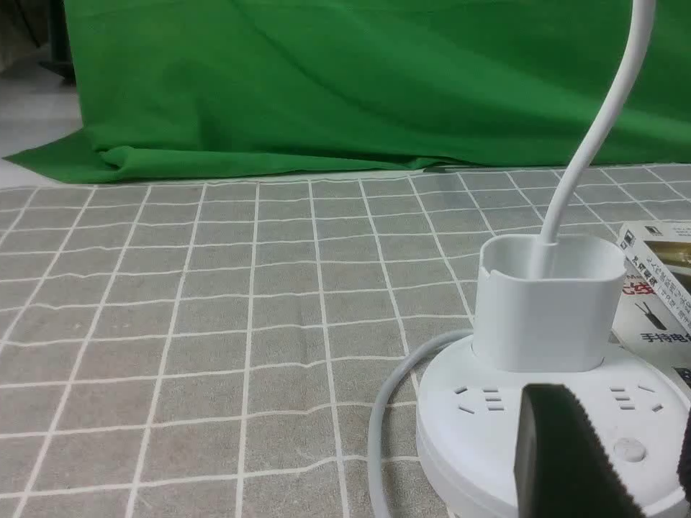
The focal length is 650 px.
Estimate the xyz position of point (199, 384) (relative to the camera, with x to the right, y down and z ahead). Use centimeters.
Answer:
(-8.1, 7.0, 36.8)

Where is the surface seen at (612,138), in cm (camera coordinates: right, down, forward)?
(26.0, -11.8, 62.4)

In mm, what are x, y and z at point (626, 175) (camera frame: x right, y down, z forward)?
(270, -80, 613)

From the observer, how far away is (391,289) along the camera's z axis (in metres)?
0.450

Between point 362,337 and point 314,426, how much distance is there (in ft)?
0.267

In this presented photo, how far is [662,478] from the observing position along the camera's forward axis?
265mm

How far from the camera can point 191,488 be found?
0.304 meters

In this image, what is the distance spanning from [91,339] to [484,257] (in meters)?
0.245

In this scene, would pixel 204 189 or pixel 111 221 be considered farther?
pixel 204 189

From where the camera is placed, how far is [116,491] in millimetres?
305

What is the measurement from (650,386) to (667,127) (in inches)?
15.82

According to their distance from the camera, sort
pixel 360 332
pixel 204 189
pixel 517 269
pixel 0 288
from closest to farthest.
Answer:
pixel 517 269 → pixel 360 332 → pixel 0 288 → pixel 204 189

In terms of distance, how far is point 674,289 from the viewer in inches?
14.82

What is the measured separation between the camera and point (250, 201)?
1.910 feet

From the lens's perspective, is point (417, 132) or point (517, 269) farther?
point (417, 132)

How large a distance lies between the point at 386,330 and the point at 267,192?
0.779 feet

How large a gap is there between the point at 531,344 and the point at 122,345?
0.793 feet

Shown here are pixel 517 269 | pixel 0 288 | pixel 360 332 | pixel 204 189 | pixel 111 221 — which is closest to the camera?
pixel 517 269

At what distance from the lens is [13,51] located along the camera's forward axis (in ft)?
4.532

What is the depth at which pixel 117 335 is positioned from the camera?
0.410m

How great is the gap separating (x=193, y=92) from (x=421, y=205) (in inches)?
9.60

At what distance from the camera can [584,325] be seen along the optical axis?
12.20 inches

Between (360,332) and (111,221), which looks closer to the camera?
(360,332)
